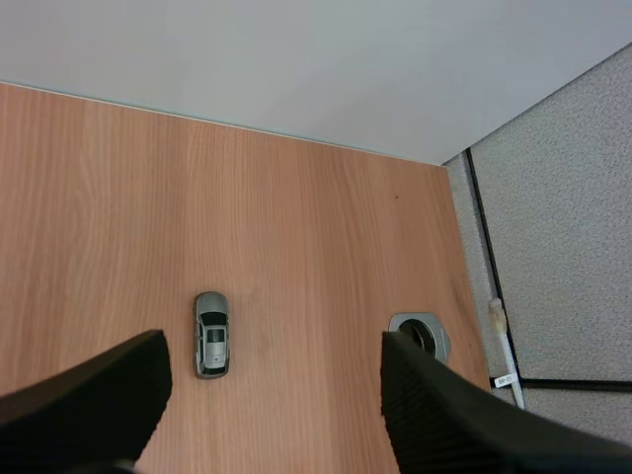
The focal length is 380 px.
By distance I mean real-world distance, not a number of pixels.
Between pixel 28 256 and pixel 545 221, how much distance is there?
1.519 ft

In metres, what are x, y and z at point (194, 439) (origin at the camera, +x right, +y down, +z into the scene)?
(-0.095, 0.153, 0.291)

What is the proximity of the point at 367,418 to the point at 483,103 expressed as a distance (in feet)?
1.08

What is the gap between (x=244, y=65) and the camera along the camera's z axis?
0.982 ft

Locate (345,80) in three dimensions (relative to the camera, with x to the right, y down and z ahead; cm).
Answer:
(2.3, -13.8, 32.7)

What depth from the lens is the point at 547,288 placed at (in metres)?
0.39

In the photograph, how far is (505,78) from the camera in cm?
34.5

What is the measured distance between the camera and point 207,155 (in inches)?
14.45

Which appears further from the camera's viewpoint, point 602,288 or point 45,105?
point 602,288

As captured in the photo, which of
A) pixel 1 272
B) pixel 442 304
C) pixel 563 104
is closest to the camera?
pixel 1 272

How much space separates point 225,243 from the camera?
1.147ft

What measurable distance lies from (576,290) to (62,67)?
482mm

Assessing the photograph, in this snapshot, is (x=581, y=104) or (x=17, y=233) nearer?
(x=17, y=233)

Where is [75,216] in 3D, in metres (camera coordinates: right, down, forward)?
(-0.192, -0.019, 0.299)

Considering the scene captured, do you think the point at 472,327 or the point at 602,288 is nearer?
the point at 602,288

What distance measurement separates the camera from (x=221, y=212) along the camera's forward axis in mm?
356

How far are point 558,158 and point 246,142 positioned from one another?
1.033 feet

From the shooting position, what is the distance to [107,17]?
24.2cm

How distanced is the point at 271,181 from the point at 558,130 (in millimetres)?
293

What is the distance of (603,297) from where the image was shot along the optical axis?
0.34m

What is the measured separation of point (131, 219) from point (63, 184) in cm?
5.7

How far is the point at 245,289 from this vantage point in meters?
0.34

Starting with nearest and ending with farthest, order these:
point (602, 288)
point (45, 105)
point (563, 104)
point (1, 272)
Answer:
point (1, 272) < point (45, 105) < point (602, 288) < point (563, 104)
